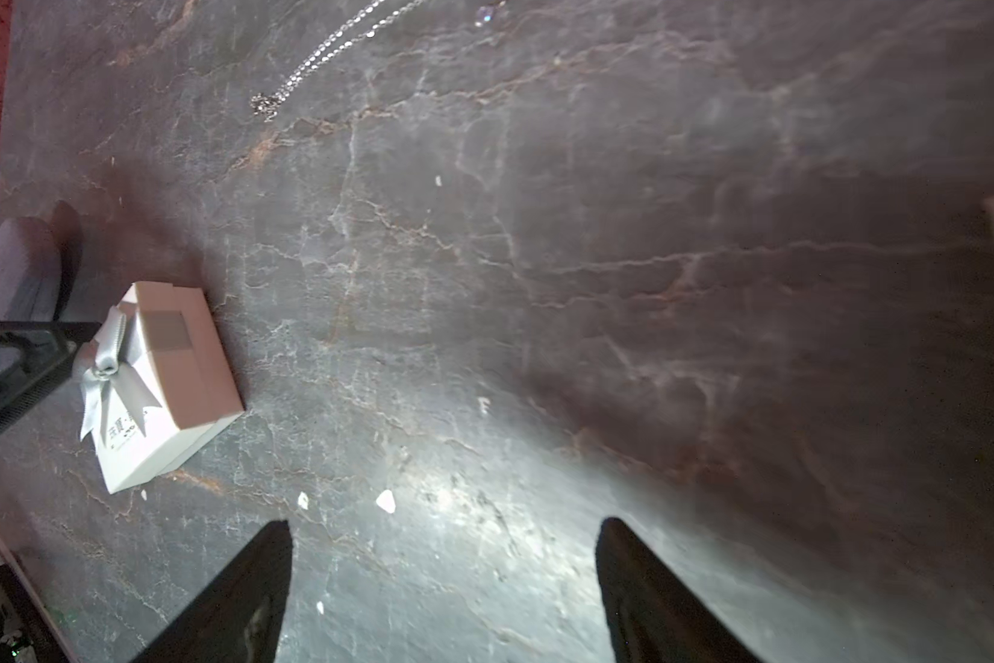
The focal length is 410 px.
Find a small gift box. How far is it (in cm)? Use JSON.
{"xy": [161, 398], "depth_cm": 18.3}
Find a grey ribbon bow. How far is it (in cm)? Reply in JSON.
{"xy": [105, 373], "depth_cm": 19.7}
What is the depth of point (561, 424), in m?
0.133
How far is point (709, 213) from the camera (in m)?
0.114
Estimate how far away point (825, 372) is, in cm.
10.2
